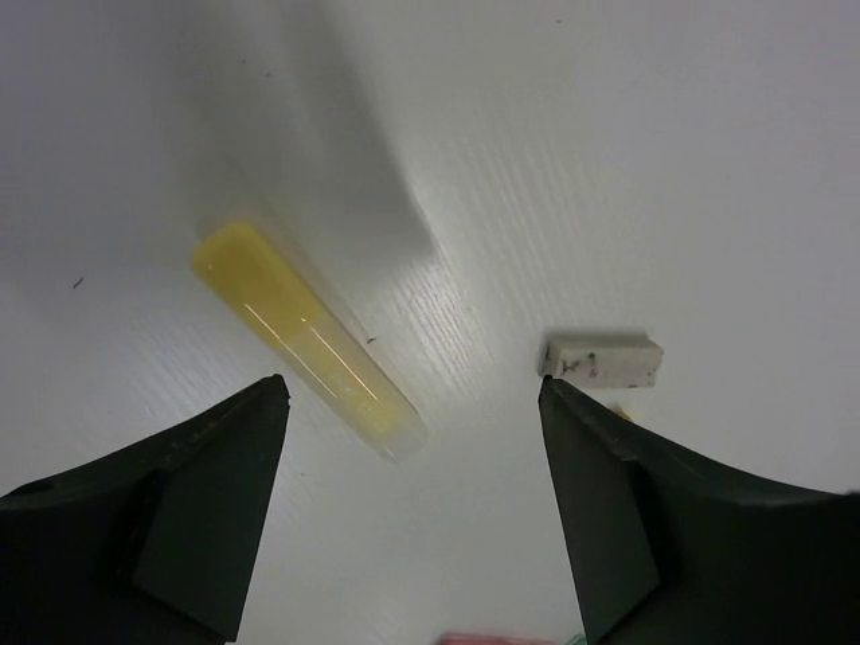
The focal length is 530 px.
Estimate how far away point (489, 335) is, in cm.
22.4
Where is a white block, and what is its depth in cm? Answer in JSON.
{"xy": [620, 363], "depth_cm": 23.8}
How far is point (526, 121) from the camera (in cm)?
19.2
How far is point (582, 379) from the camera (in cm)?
23.5
